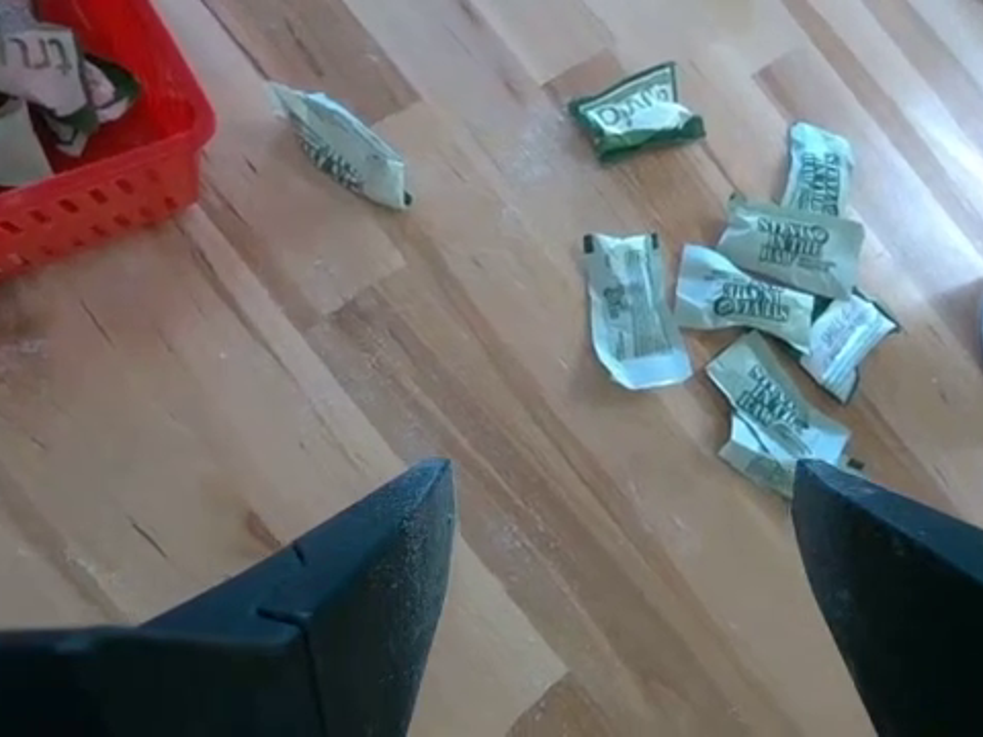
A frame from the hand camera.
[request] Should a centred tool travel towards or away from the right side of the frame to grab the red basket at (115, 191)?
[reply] away from
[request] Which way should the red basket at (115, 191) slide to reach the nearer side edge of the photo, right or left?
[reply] left
